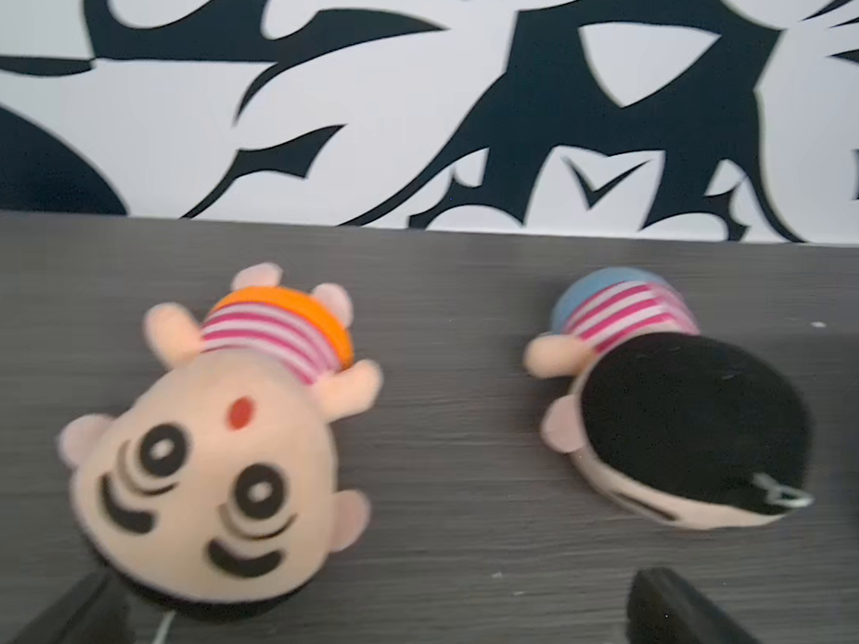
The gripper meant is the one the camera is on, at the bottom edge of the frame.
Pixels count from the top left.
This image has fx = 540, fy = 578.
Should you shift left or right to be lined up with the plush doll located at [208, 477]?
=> Left
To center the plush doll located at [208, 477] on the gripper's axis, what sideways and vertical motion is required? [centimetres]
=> Left by 6.4 centimetres, down by 7.1 centimetres
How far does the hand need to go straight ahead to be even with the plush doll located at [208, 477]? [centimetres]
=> 10.2 centimetres
